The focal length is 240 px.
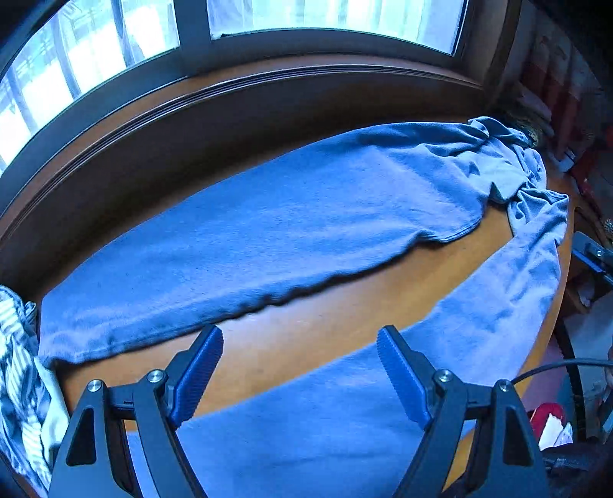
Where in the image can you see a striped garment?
(19,368)

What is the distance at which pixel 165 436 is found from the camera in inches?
1.61

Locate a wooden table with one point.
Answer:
(330,318)

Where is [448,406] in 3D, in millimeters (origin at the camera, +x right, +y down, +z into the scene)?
(45, 46, 52)

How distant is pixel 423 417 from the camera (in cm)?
5.6

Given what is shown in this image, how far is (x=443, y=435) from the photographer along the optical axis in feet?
0.14

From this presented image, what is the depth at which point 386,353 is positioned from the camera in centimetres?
9.8

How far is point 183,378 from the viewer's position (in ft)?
0.22

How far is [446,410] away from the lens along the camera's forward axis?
51 mm

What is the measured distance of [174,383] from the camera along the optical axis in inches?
2.53

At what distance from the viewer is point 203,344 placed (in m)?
0.09
